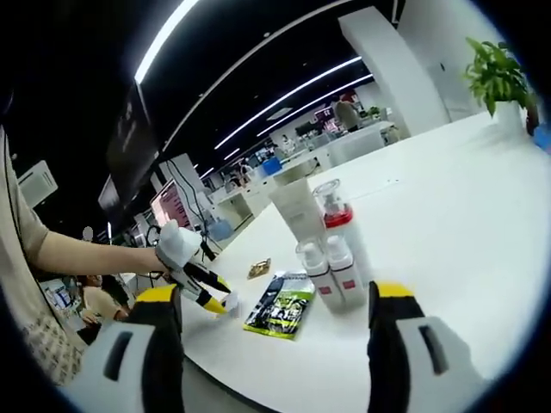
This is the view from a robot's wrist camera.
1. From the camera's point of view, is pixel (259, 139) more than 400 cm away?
Yep.
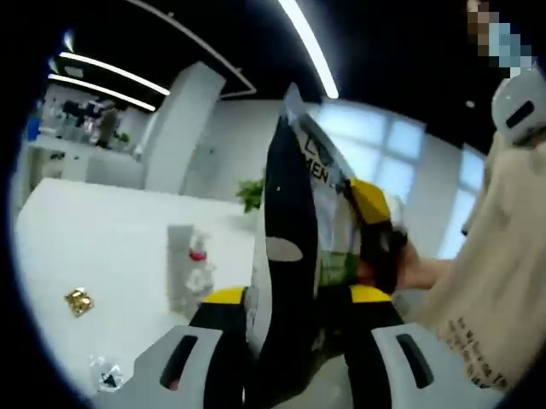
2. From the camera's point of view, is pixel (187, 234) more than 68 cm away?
Nope.
